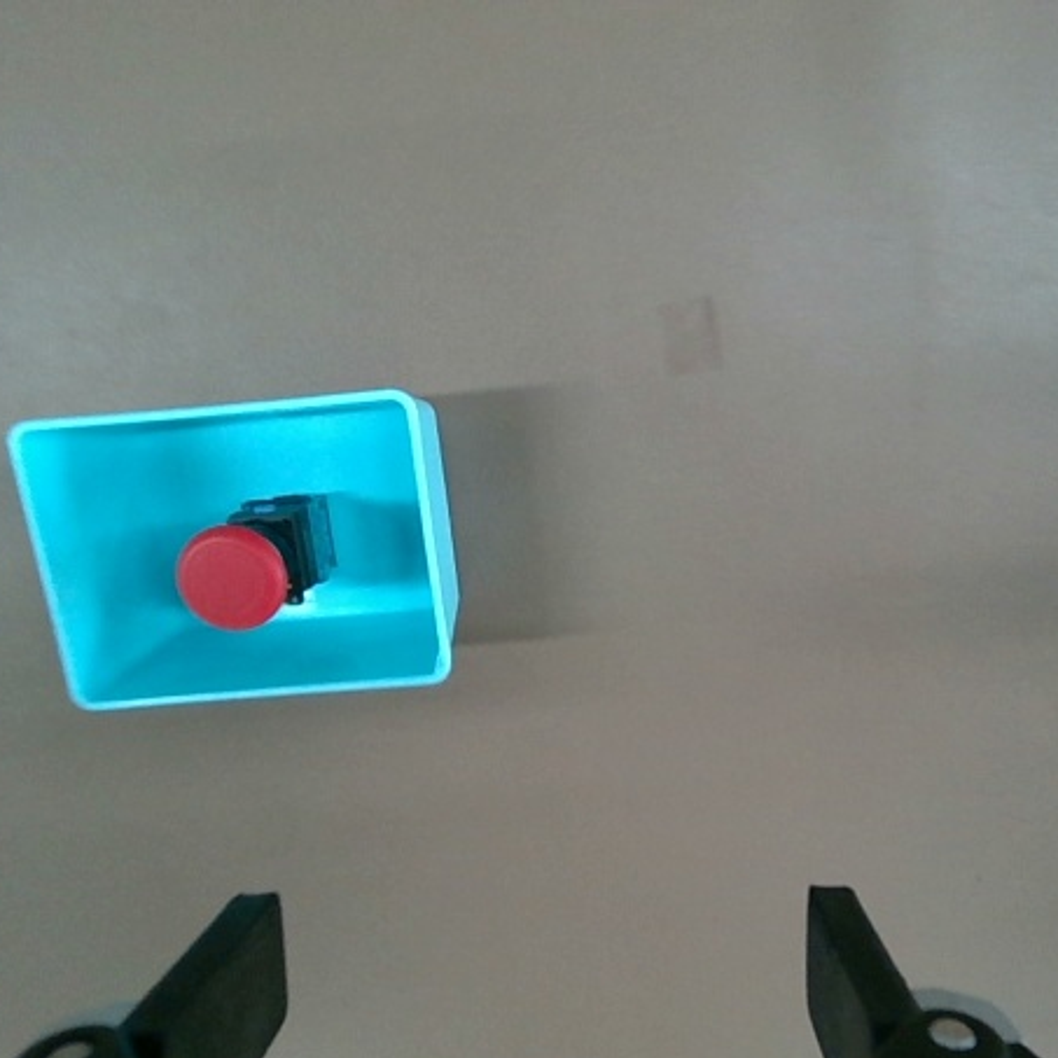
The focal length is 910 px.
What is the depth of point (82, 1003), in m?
0.454
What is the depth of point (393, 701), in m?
0.415
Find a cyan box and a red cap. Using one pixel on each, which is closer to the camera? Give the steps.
Cyan box: at (120, 489), depth ≈ 37.0 cm
Red cap: at (230, 573), depth ≈ 31.9 cm
Compare the depths: 31.9 < 37.0
Closer to the camera: red cap
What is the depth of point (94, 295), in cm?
36.9
